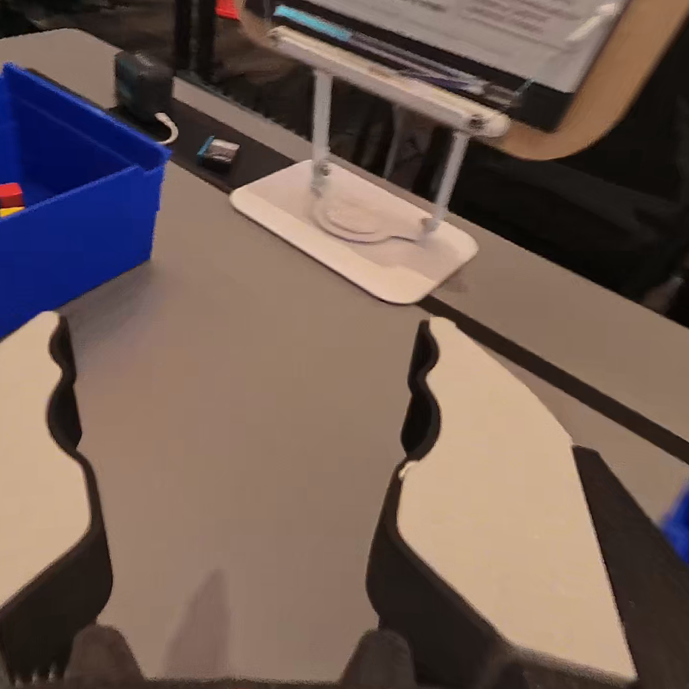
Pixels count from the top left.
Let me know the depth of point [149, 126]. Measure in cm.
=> The camera is 63.3 cm from point [149, 126].
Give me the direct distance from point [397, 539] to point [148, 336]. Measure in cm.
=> It's about 36.1 cm.
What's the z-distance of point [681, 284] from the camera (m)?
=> 1.949 m, roughly.
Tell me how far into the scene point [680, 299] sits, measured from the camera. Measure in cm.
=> Maybe 193.2 cm.
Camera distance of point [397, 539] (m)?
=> Approximately 0.073 m.
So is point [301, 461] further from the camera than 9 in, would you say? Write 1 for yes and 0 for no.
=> 1
